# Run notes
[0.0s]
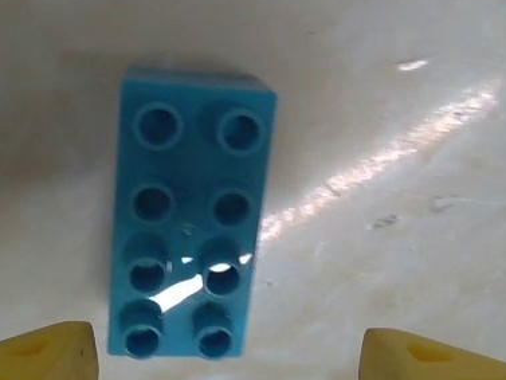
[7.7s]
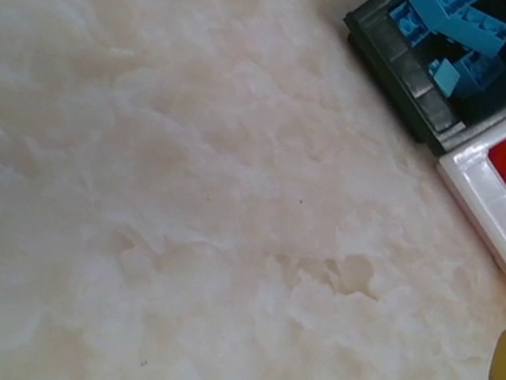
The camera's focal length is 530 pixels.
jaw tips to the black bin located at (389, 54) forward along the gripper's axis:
297 mm.
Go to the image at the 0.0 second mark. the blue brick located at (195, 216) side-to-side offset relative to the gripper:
Left by 7 mm.
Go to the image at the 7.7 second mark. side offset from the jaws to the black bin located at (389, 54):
Right by 112 mm.
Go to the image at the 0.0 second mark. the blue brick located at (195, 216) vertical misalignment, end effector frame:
Up by 12 mm.
